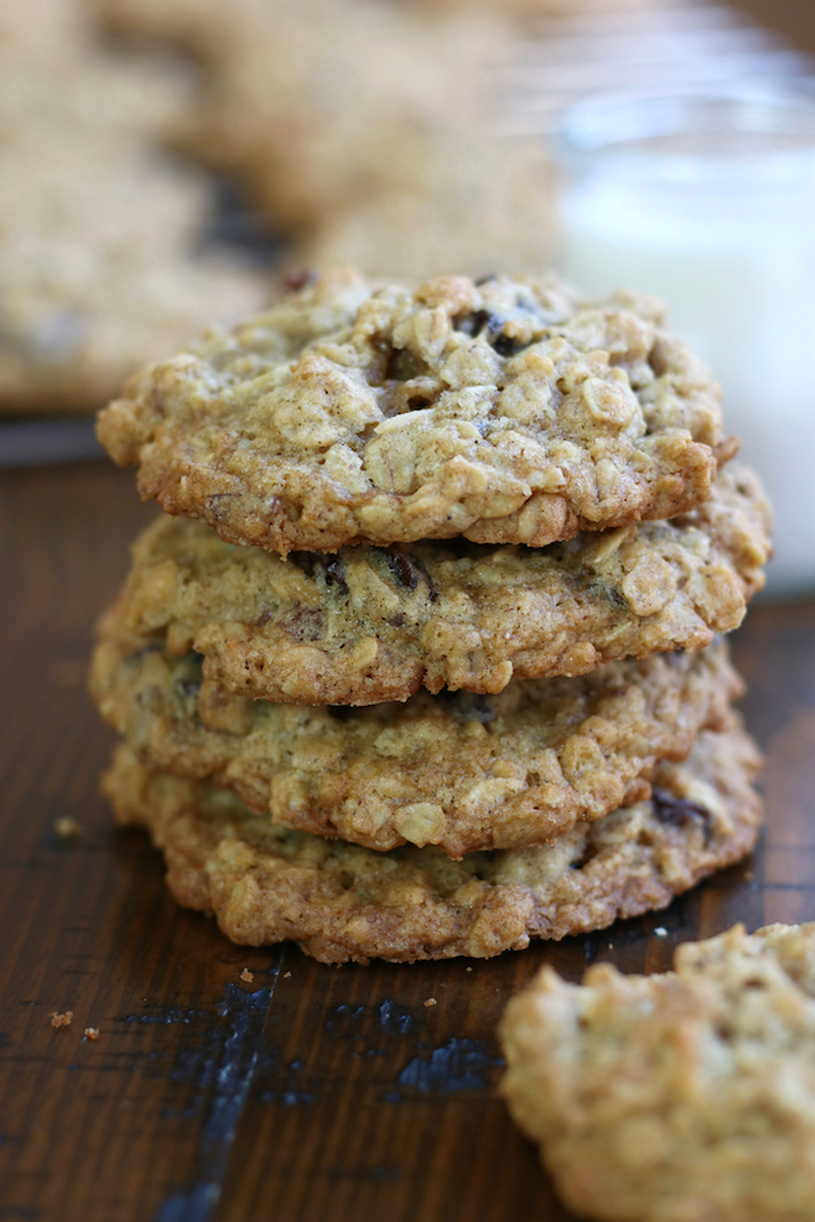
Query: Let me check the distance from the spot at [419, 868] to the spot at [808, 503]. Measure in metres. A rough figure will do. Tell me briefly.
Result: 0.11 metres or so.
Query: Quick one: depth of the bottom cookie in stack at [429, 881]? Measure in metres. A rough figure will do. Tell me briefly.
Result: Looks like 0.25 metres.
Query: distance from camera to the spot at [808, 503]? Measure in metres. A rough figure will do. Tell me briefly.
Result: Roughly 0.34 metres.
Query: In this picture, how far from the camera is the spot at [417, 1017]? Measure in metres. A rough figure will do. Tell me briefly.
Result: About 0.24 metres.
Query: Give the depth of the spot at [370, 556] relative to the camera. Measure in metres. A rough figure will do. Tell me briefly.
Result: It's about 0.24 metres away.
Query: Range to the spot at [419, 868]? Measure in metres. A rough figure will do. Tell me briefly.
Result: That's 0.25 metres.
